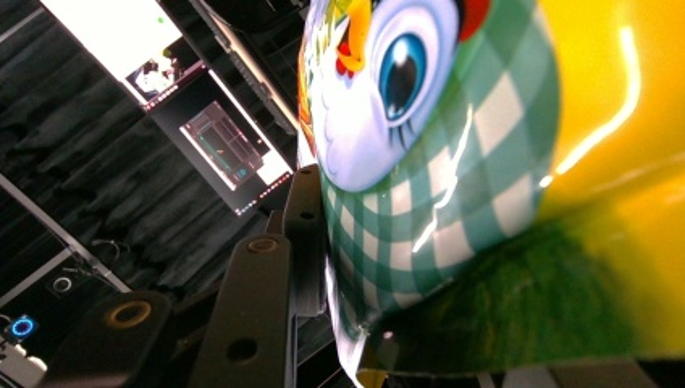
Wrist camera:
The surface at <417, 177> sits 6 cm from the camera.
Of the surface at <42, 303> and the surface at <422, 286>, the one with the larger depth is the surface at <42, 303>.
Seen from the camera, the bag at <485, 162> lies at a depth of 5 cm.
